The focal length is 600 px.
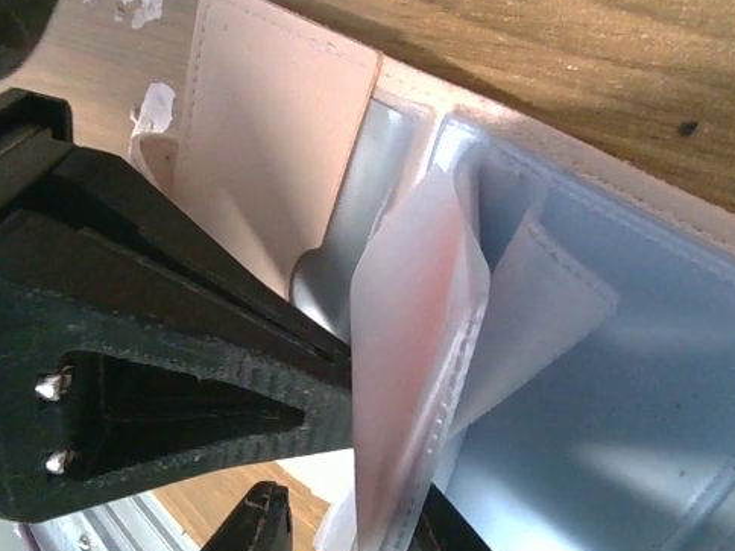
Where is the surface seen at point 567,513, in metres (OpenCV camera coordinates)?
(0.035, 0.042, 0.103)

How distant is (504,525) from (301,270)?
0.241 ft

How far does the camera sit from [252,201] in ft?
0.511

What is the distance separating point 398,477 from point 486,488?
0.032 meters

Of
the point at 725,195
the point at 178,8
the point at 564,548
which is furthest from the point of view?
the point at 178,8

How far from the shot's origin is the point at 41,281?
8.9 cm

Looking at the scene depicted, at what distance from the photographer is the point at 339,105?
0.129 meters

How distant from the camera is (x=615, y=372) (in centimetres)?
9.4

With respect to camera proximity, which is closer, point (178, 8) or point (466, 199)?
point (466, 199)

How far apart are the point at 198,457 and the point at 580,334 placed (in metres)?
0.078

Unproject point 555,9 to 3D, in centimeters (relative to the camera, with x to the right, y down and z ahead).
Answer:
(2.9, -4.1, 9.5)

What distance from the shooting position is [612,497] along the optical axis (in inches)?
3.83

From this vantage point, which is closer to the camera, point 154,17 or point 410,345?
point 410,345

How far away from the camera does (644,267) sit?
0.290 ft

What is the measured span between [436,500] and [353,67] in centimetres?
8.7

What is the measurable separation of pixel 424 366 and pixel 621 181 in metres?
0.041

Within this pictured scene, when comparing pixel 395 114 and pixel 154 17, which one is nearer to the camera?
pixel 395 114

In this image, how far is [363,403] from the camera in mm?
107

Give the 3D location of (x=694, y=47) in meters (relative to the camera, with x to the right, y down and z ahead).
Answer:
(0.044, -0.030, 0.083)

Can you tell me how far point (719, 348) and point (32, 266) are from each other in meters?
0.101

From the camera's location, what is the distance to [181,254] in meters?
0.115

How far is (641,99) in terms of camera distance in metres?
0.088

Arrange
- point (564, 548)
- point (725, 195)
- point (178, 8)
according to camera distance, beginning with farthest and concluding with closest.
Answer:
1. point (178, 8)
2. point (564, 548)
3. point (725, 195)
